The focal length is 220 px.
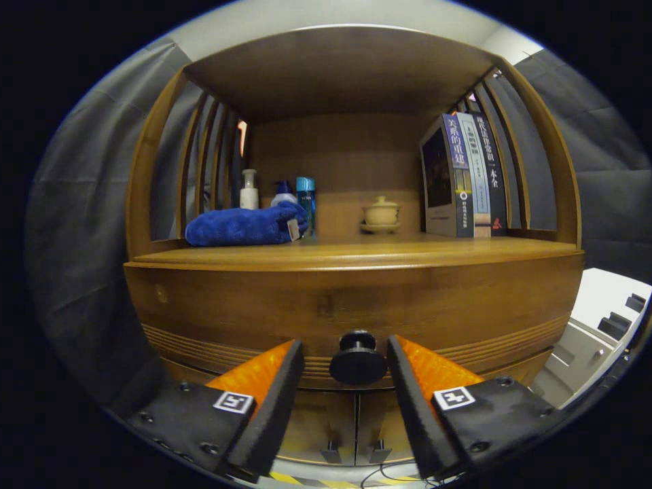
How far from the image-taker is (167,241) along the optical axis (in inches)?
11.59

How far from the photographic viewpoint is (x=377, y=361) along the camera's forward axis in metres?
0.12

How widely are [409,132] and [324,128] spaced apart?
0.747ft

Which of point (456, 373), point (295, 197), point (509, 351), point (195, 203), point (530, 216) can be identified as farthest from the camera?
point (295, 197)

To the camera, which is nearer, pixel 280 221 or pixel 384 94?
pixel 280 221

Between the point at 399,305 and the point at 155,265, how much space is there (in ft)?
0.79

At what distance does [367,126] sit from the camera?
511 mm

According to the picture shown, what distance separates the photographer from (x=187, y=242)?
336 millimetres

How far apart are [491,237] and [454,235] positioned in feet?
0.22

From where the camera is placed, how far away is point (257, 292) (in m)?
0.17

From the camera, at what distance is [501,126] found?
24.8cm

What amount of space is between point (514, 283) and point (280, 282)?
0.664 ft

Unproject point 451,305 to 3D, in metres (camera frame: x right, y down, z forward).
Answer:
(0.099, 0.056, 0.150)

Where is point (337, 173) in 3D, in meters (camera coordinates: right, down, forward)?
(0.025, -0.205, 0.533)

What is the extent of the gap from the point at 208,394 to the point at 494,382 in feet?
0.40

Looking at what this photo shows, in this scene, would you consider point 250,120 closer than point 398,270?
No

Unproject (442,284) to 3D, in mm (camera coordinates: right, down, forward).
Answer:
(88, 34, 150)

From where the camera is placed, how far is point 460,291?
149 mm

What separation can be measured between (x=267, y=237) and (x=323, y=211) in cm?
26.5

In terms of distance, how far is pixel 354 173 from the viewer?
1.725 feet

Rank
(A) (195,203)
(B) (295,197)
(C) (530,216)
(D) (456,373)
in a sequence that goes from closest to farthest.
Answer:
(D) (456,373), (C) (530,216), (A) (195,203), (B) (295,197)

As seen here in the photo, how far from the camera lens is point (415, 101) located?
16.25 inches

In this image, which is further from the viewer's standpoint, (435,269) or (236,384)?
(435,269)
